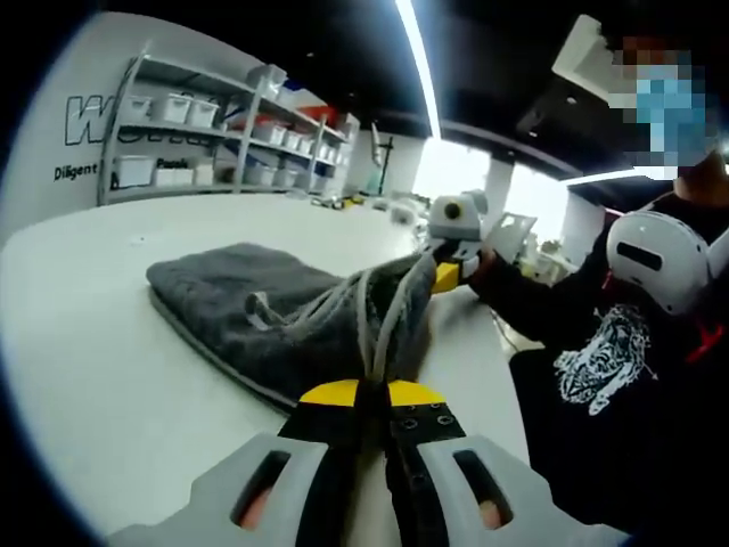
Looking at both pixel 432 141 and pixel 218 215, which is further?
pixel 432 141

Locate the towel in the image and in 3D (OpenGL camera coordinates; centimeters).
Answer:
(245, 299), at (-9.8, -2.1, -17.4)

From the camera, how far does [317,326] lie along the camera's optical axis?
0.449 ft

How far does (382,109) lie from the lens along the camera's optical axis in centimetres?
429.0

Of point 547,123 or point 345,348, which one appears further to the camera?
point 547,123

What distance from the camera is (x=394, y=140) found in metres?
5.549

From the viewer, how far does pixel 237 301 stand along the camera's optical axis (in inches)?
6.63

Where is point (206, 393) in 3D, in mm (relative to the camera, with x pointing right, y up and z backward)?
(-95, -71, -105)

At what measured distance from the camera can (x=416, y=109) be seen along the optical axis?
4044mm

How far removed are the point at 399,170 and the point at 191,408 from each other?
6209 millimetres

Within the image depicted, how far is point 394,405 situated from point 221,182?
128.88 inches

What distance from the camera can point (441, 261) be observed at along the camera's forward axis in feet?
0.983

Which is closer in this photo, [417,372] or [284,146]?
[417,372]

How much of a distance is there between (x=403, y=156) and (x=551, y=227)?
4.249 m

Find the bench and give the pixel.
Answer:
(103, 376)

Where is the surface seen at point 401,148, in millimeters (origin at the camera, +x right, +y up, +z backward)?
(836, 3157, -5539)

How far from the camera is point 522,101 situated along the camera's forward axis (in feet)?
8.145

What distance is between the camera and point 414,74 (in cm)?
269.2

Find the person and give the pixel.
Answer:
[621,365]

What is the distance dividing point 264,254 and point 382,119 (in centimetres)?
573.8
